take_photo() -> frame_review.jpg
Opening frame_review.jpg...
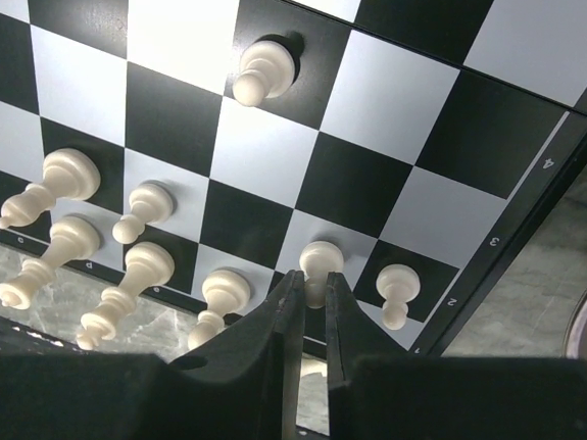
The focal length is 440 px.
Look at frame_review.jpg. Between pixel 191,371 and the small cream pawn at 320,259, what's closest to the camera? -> Pixel 191,371
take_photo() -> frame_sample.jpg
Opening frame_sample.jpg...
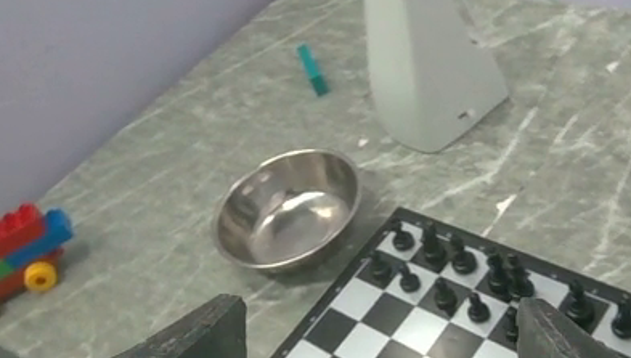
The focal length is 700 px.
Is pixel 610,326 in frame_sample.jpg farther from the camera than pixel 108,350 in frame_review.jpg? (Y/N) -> Y
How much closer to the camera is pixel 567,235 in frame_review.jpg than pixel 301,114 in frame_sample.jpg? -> 618 millimeters
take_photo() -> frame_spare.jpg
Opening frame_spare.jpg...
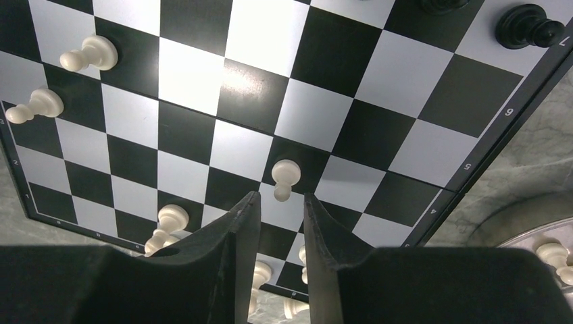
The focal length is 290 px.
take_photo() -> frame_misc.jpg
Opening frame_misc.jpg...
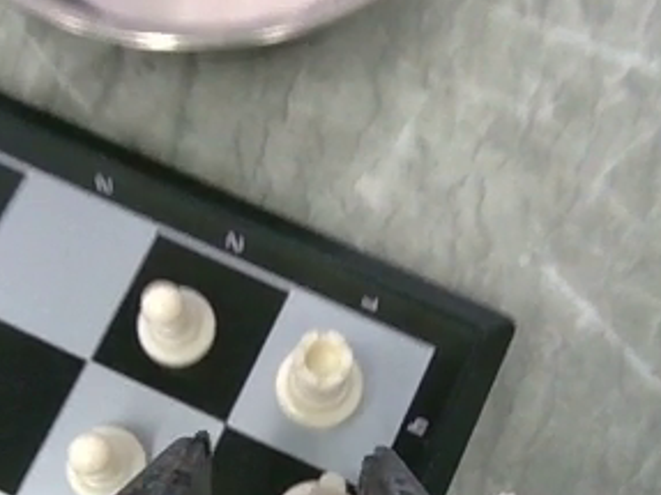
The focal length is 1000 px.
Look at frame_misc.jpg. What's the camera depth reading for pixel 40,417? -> 201 millimeters
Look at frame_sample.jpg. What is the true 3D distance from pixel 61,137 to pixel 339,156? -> 413 millimeters
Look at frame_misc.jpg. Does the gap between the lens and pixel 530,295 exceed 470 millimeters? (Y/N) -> N
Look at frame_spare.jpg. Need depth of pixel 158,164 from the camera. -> 177 millimeters
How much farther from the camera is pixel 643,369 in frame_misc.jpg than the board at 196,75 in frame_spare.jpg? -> 84 millimeters
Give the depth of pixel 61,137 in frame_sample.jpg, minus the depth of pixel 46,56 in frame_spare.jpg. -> 738 millimeters
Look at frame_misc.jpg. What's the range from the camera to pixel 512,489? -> 216 millimeters
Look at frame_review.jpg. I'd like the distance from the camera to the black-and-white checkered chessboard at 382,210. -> 149 millimeters
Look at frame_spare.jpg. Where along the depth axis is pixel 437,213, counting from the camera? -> 168 millimeters
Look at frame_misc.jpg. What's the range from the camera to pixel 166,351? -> 202 millimeters
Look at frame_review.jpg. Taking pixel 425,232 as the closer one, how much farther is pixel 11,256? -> 94 millimeters
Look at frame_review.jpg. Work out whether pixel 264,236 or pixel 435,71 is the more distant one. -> Pixel 264,236
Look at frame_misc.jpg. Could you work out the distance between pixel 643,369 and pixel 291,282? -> 84 millimeters
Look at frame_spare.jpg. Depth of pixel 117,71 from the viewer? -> 148 millimeters
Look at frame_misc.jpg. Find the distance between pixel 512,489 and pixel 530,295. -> 45 millimeters
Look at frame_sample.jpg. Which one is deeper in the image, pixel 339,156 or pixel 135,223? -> Pixel 135,223
